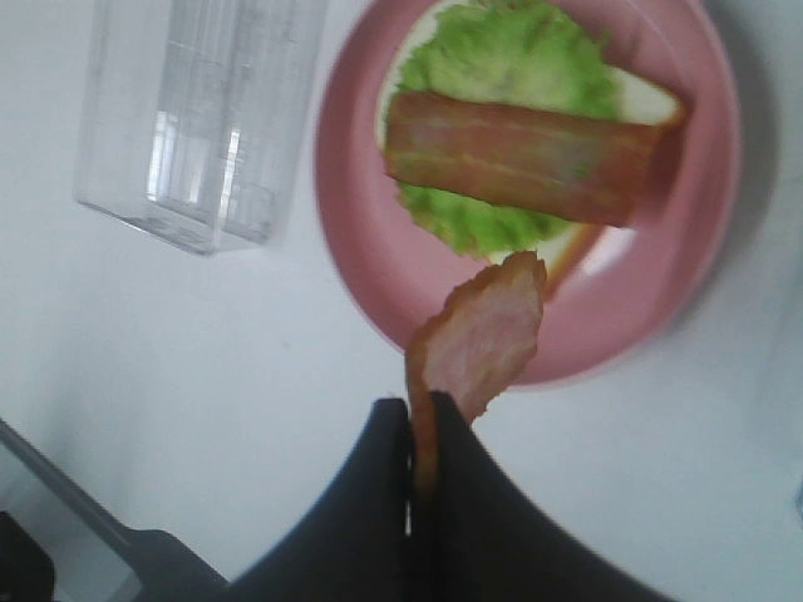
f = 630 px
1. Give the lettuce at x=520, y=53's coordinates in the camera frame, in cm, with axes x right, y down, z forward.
[5.2, -9.9, 27.9]
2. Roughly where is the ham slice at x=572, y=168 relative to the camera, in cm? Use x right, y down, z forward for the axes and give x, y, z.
[7.1, -4.6, 26.3]
